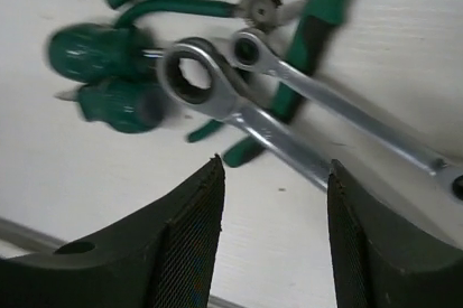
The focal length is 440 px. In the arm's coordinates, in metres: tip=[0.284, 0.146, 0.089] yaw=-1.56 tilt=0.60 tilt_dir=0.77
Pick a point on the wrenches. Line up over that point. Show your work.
Wrenches: at (360, 120)
Where the gripper would land: (347, 93)
Error right in the image ≈ 0.008 m
Error up in the image ≈ -0.012 m
Image right, in the arm's axes = (cos(yaw), sin(yaw)) = (cos(-1.56), sin(-1.56)) = (0.011, -1.000)
Image up, in the arm's axes = (-sin(yaw), cos(yaw)) = (1.000, 0.011)
Move = error right * image right + error up * image up = 0.008 * (0.011, -1.000) + (-0.012) * (1.000, 0.011) = (-0.012, -0.008) m
New position = tip + move = (0.284, 0.146) + (-0.012, -0.008) = (0.272, 0.138) m
Length of the move = sqrt((-0.012)^2 + (-0.008)^2) = 0.014 m
Lined up before the move (within 0.02 m)? 0.014 < 0.02, so yes
